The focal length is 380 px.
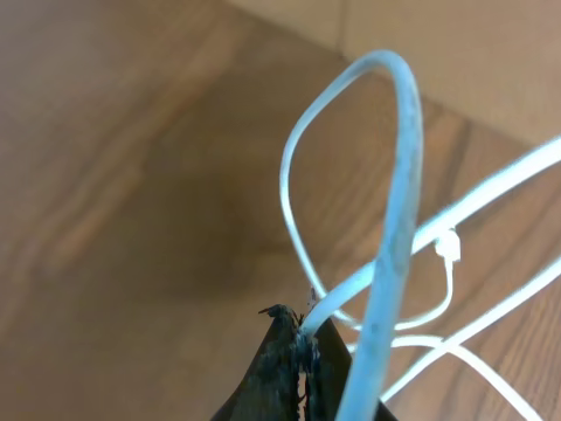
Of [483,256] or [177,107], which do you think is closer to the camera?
[483,256]

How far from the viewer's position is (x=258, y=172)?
0.960ft

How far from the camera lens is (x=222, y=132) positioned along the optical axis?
1.012 ft

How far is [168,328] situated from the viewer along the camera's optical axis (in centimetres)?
25.2

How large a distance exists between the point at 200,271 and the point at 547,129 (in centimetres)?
27.5

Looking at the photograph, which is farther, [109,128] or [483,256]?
[109,128]

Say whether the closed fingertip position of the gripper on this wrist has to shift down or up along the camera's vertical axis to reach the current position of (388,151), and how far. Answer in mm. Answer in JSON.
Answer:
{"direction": "up", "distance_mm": 80}

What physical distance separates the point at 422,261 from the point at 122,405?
0.215 m

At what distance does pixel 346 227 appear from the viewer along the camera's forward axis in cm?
27.1

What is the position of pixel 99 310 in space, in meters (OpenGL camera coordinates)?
(-0.122, -0.068, -0.260)

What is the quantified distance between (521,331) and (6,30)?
0.504m

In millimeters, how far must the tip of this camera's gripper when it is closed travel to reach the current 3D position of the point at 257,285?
166

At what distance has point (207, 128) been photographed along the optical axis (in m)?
0.311

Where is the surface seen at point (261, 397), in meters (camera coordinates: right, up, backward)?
(-0.003, -0.028, -0.057)

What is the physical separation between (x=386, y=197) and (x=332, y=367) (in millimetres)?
227

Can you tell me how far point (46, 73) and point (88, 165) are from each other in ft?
0.371

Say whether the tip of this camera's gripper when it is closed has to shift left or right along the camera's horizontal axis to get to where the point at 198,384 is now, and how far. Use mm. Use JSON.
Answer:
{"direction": "left", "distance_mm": 54}

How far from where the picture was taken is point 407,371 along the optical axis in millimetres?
233

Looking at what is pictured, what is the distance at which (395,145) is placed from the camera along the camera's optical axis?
293 mm

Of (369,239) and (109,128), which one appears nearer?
(369,239)

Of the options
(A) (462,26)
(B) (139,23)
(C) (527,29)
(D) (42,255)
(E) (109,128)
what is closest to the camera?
(C) (527,29)

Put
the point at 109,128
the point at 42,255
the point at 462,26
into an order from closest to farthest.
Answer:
1. the point at 462,26
2. the point at 42,255
3. the point at 109,128

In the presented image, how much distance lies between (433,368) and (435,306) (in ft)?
0.126

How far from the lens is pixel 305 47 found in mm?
339

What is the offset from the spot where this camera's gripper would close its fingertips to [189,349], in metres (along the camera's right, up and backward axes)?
(-0.061, -0.055, -0.151)

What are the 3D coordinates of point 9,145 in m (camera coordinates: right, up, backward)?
(-0.222, 0.053, -0.316)

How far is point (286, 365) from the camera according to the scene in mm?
67
